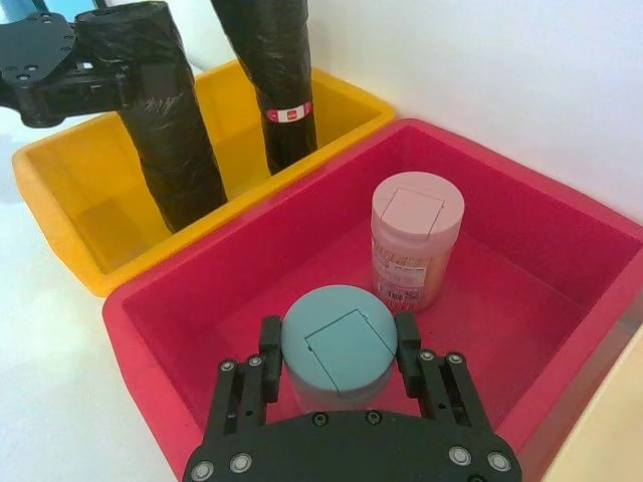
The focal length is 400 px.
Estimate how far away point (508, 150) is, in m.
0.256
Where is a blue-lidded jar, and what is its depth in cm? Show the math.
Pixel: (337, 336)
Edges: (281, 342), (397, 342)
Size in pixels = 397 − 281 = 116 px
Real size ≈ 4.5 cm
Depth = focal length × real size ÷ size in pixels = 400 × 4.5 ÷ 116 = 15.5 cm
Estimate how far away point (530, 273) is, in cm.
26.9
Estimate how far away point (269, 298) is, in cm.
27.2
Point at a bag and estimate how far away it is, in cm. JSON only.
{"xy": [156, 121], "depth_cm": 23.3}
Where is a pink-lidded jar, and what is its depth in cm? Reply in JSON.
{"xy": [414, 236], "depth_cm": 20.1}
